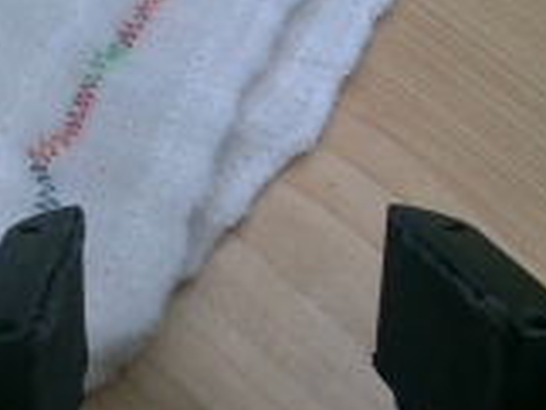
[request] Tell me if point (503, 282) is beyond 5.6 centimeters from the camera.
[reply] Yes
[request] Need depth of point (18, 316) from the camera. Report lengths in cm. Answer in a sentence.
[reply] In this image, the depth of point (18, 316) is roughly 6.9 centimeters.
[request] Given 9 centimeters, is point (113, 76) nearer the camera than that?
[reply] No
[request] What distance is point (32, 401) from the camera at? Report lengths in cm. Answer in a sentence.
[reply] The camera is separated from point (32, 401) by 6.7 centimeters.
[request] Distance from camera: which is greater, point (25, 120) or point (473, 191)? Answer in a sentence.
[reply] From the camera's viewpoint, the farther of point (25, 120) and point (473, 191) is point (473, 191).
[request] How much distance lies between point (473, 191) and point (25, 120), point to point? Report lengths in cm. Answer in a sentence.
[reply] From point (473, 191) to point (25, 120) it is 10.1 centimeters.
